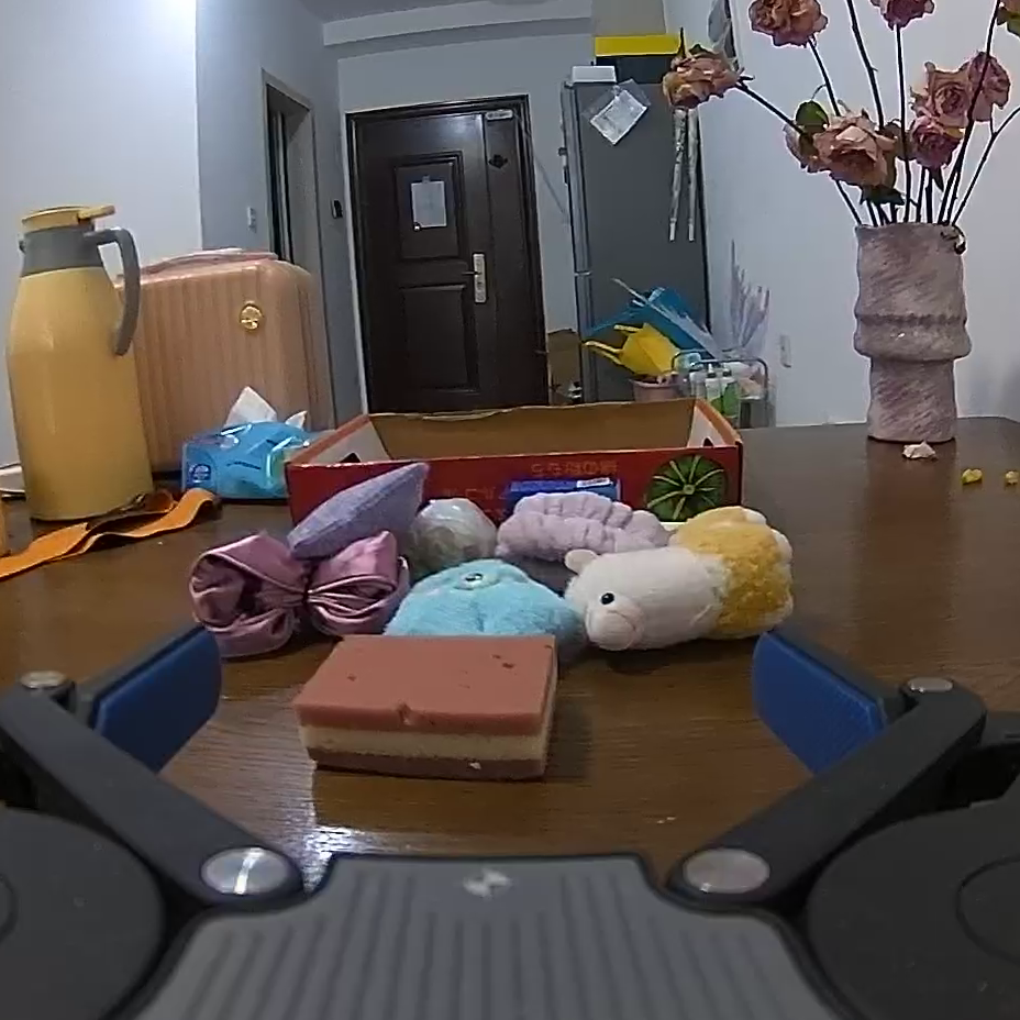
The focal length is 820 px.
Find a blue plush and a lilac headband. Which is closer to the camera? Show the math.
Blue plush: pixel (484, 600), depth ≈ 40.1 cm
Lilac headband: pixel (577, 523), depth ≈ 48.5 cm
Depths: 40.1 < 48.5
Answer: blue plush
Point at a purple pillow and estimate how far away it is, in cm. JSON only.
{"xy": [359, 510], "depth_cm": 45.1}
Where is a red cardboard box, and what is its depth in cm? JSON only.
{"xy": [511, 466], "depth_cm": 54.5}
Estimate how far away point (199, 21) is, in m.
2.84
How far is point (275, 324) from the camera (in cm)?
85.6
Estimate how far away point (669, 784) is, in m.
0.29
